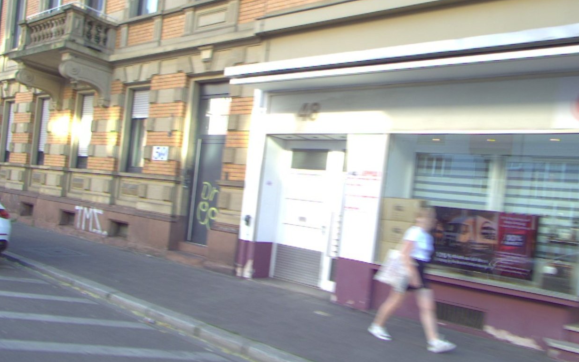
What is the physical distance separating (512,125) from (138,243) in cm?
800

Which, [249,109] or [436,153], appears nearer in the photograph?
[436,153]

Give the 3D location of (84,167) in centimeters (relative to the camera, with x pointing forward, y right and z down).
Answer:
(1309, -563, -33)

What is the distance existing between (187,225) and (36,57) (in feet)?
20.2

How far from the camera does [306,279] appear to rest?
8.17 meters

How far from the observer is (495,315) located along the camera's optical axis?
228 inches

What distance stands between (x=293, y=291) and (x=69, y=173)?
853 cm

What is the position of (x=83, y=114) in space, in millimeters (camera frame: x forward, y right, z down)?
(13271, -5677, -1765)

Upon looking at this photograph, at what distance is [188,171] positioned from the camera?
1009cm

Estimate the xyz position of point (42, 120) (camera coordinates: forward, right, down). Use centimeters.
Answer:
(1488, -764, -176)

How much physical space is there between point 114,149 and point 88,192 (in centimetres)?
152

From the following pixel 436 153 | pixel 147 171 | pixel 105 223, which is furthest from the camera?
pixel 105 223

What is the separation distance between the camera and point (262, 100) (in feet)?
28.2

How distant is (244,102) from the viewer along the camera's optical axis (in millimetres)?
8968

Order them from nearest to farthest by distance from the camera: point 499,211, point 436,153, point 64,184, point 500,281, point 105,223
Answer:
point 500,281, point 499,211, point 436,153, point 105,223, point 64,184

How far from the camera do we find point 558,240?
5631 millimetres

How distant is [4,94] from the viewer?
16.1m

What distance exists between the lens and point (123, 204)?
446 inches

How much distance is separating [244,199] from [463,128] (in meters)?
4.13

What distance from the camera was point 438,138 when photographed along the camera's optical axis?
22.0 ft

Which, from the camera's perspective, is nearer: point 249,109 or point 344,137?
point 344,137

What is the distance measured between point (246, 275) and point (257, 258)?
35 centimetres

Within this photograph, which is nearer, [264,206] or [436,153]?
[436,153]
